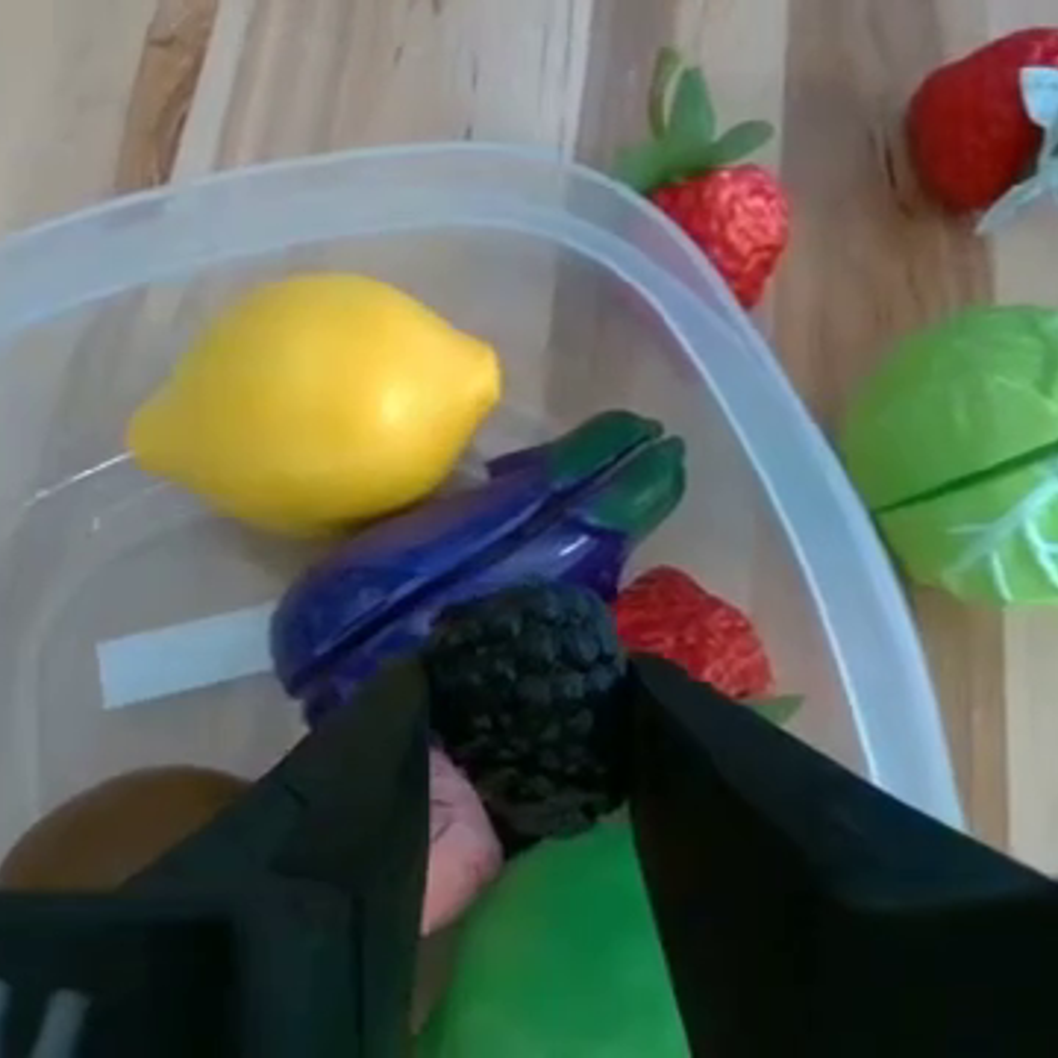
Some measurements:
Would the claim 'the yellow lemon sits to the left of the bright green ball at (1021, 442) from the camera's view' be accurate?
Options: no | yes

yes

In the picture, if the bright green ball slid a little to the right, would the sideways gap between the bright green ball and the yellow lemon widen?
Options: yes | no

yes

